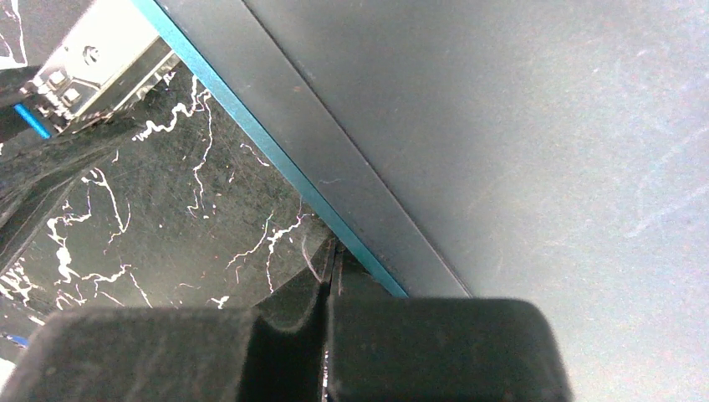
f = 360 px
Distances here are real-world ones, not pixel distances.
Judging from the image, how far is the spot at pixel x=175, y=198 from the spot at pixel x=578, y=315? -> 159 mm
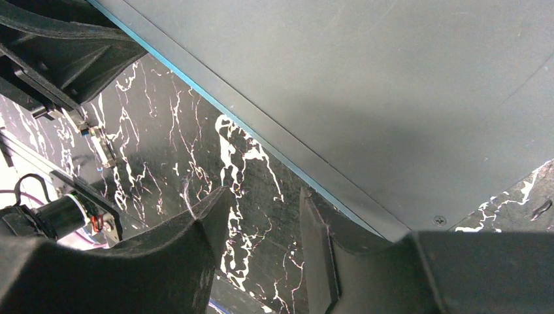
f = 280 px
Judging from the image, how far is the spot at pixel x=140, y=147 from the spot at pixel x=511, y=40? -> 340 mm
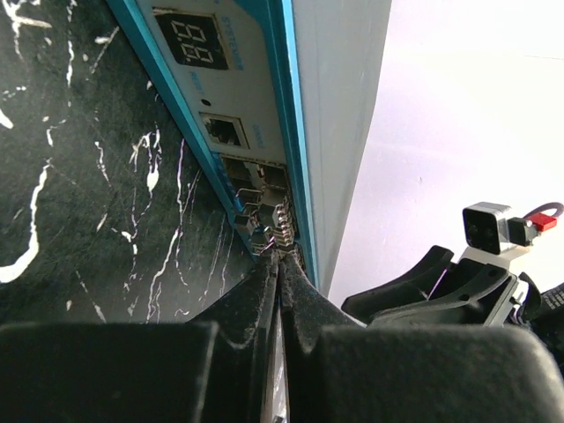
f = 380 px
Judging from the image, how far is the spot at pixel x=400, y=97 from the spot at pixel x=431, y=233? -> 289 mm
